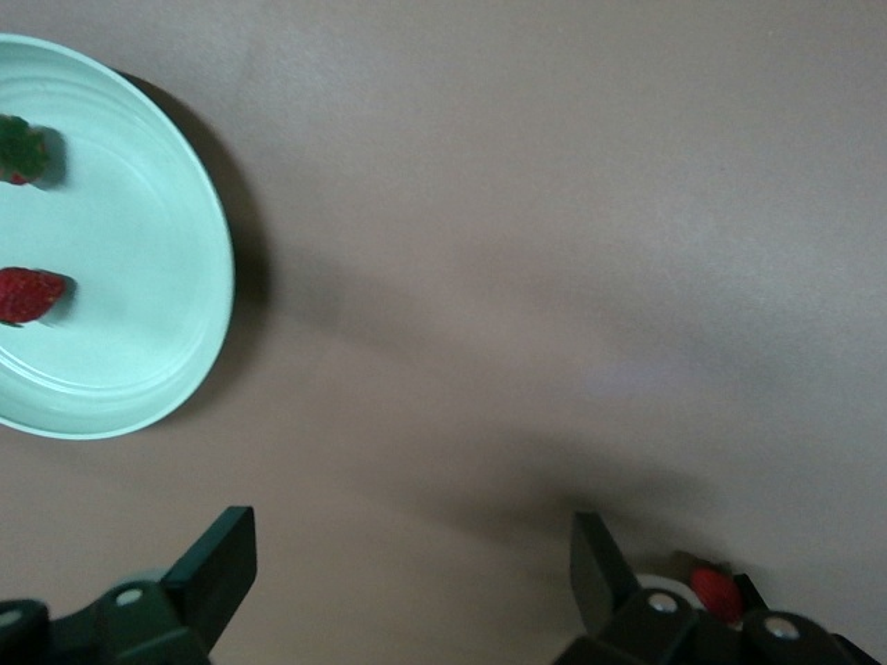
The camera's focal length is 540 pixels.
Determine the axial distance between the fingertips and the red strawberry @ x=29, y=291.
The red strawberry @ x=29, y=291 is 0.114 metres ahead.

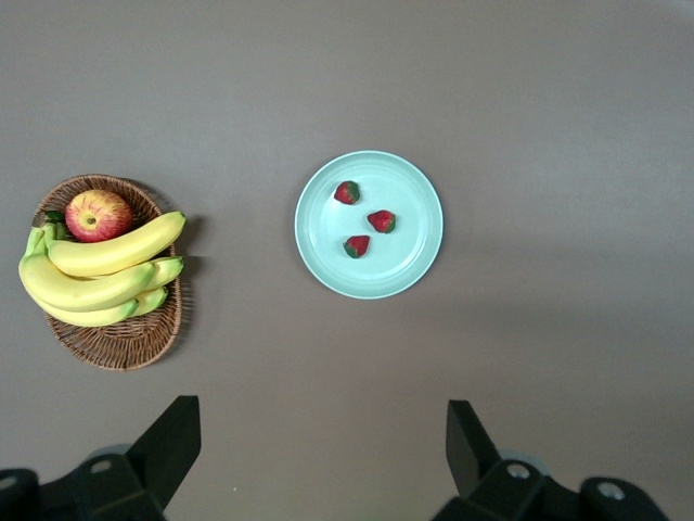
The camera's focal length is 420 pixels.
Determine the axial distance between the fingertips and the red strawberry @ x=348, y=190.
The red strawberry @ x=348, y=190 is 0.396 metres ahead.

